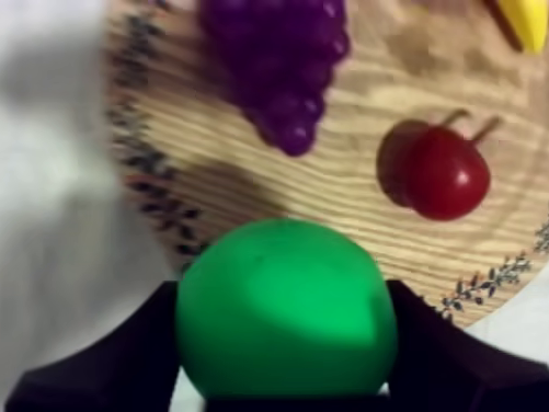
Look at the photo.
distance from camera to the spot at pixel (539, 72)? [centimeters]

Roughly 22.9 centimeters

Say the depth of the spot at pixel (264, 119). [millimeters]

Roughly 191 millimeters

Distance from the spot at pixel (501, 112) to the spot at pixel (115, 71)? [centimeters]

Roughly 22.6 centimeters

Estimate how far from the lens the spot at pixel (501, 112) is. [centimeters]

Roughly 23.3 centimeters

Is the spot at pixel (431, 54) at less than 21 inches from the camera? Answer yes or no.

Yes

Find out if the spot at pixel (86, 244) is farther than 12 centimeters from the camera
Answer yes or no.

Yes

